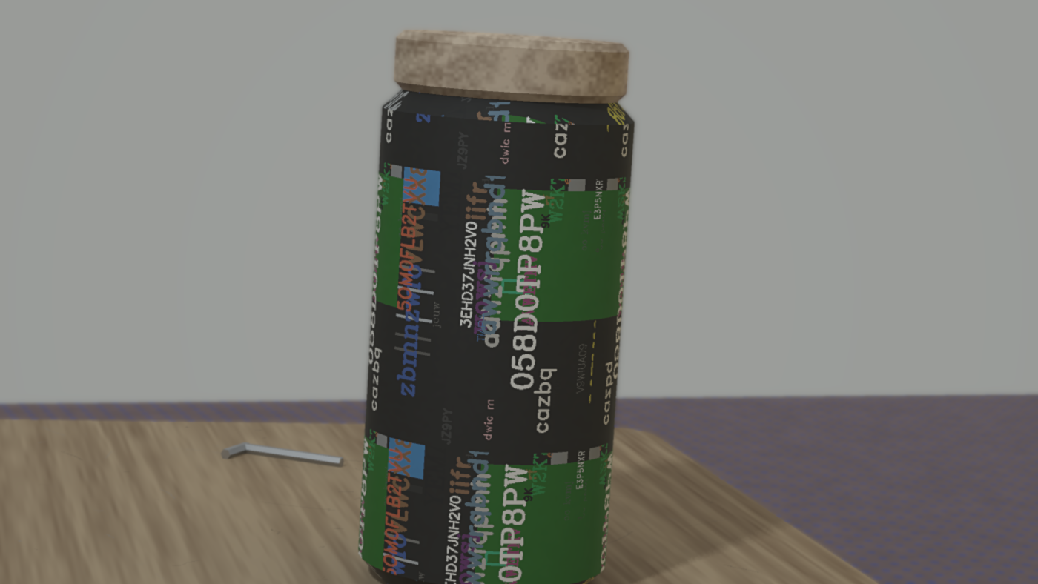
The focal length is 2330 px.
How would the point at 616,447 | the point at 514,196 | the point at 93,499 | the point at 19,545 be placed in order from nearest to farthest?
the point at 514,196 → the point at 19,545 → the point at 93,499 → the point at 616,447

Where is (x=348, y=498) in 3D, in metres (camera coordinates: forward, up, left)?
(0.704, -0.062, 0.051)

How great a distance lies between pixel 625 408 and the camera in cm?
536.9

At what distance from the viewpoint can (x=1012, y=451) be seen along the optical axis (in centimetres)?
513.4

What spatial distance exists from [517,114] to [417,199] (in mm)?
33

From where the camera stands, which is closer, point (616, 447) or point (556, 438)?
point (556, 438)

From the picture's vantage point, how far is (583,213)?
0.581 metres

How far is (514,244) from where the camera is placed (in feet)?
1.886

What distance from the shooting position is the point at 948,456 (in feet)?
16.502

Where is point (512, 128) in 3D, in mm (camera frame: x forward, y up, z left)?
(571, 40, 2)

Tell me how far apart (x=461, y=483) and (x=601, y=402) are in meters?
0.043

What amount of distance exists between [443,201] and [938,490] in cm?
420.1

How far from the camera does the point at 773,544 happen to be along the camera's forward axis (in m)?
0.678

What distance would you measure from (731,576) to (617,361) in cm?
7.6

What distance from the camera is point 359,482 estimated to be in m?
0.727

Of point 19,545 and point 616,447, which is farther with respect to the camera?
point 616,447

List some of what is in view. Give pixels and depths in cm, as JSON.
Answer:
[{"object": "jar", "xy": [496, 309], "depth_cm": 57.7}]

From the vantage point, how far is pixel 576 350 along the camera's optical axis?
0.586 metres
